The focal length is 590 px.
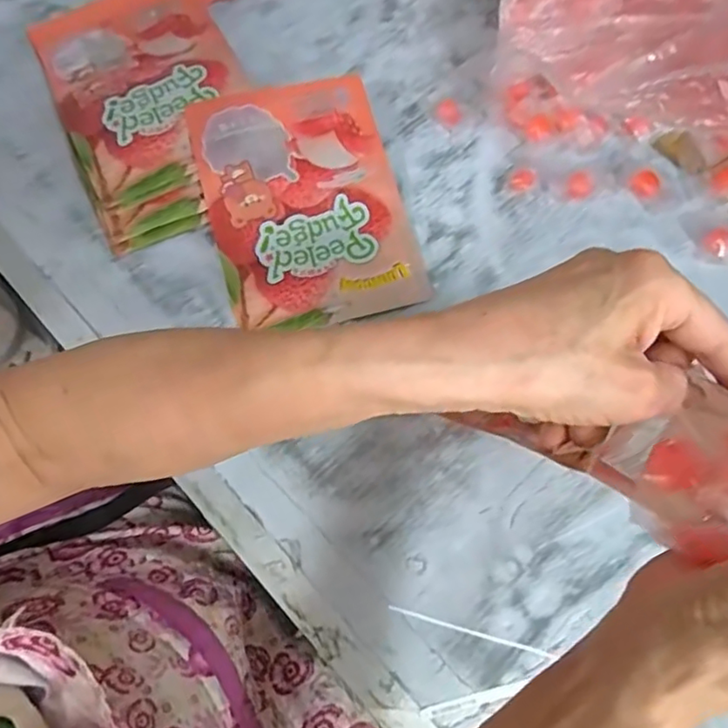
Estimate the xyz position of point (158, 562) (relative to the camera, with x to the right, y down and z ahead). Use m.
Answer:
(-0.150, 0.145, 0.427)

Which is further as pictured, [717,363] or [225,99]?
[225,99]

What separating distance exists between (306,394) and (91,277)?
1.098ft

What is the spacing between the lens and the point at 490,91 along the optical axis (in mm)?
527

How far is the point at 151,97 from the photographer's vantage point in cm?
50.4

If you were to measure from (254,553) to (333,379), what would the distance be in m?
0.23

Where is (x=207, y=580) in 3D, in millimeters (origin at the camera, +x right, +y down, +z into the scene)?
(-114, 158, 428)

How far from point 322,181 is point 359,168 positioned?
3.4cm

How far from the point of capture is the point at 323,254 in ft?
1.59

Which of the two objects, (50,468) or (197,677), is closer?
(50,468)

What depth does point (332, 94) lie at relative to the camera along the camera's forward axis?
51.3 cm

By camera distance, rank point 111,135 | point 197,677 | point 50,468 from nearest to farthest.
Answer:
point 50,468 < point 197,677 < point 111,135

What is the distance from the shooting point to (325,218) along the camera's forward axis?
0.49 metres

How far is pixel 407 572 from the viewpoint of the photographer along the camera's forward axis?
39.4 centimetres

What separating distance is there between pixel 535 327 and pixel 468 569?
244 millimetres

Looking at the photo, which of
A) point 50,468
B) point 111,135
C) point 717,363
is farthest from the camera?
point 111,135

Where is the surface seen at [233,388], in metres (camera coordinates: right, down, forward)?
(-0.054, 0.010, 0.244)

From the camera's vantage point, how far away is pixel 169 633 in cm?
36.5

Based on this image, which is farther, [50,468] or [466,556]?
[466,556]

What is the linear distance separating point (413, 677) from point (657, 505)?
21.8 centimetres

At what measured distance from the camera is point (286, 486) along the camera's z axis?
41.8cm

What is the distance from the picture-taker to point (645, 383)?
0.20 meters

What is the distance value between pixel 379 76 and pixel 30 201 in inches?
13.34
